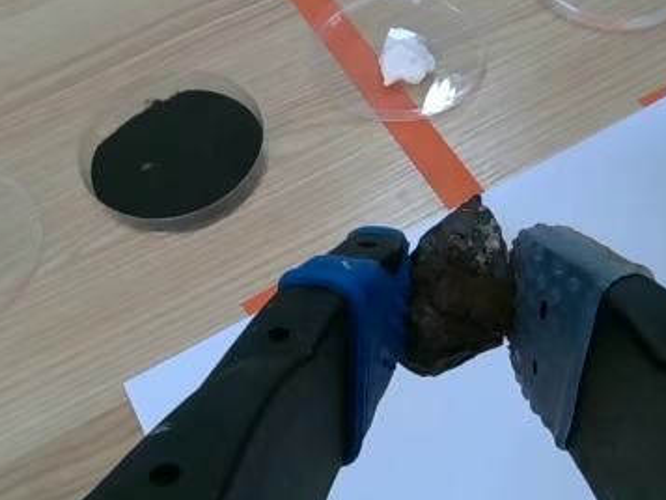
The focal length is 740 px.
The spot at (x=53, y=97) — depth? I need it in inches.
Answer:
15.1 inches.
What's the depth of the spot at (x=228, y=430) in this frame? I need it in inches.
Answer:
3.2 inches.
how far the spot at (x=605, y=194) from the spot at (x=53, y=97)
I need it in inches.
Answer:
10.9 inches.
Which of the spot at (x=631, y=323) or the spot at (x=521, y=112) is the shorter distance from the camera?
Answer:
The spot at (x=631, y=323).
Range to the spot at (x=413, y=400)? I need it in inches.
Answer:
11.3 inches.
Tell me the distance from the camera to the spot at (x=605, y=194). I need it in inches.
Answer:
12.8 inches.
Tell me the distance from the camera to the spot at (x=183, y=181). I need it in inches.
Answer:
13.6 inches.
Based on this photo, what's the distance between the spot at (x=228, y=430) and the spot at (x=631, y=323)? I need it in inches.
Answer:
2.2 inches.
